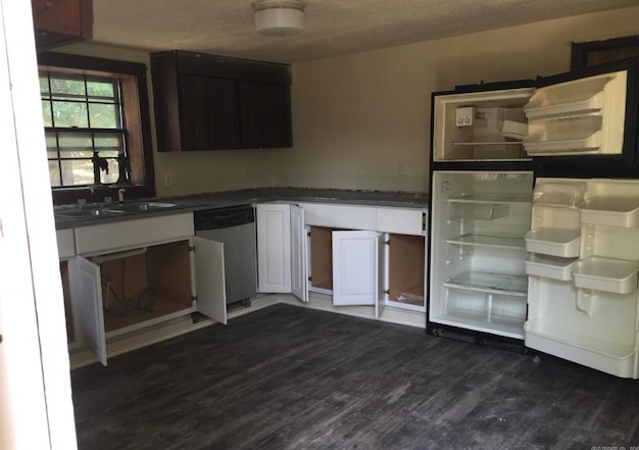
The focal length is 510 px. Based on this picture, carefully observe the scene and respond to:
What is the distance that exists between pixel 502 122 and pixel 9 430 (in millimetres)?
3409

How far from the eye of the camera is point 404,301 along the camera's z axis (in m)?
3.83

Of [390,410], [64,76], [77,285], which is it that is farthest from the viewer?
[64,76]

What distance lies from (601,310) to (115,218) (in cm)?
292

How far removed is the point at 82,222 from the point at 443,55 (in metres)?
2.87

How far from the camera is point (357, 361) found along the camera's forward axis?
3128 millimetres

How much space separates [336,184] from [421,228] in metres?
1.41

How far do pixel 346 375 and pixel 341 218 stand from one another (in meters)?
1.35

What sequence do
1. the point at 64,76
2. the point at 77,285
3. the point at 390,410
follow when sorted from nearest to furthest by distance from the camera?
the point at 390,410 < the point at 77,285 < the point at 64,76

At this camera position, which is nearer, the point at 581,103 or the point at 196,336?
the point at 581,103

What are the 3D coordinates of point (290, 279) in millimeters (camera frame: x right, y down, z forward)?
(-238, 443, 4165)

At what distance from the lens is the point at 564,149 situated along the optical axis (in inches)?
109

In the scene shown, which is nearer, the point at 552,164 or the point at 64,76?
the point at 552,164

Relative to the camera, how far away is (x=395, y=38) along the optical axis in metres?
3.91

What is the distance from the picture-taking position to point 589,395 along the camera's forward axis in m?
2.66

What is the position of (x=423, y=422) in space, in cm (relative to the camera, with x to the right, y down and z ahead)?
(49, 94, 241)

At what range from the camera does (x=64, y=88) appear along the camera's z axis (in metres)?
3.62

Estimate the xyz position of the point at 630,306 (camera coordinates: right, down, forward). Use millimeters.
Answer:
(1673, 440, 2745)

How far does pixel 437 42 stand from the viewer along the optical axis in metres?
3.98

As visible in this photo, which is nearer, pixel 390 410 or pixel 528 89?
pixel 390 410

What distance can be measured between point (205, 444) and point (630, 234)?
7.94 feet

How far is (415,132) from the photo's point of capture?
4194 millimetres

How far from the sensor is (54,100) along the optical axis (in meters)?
3.56
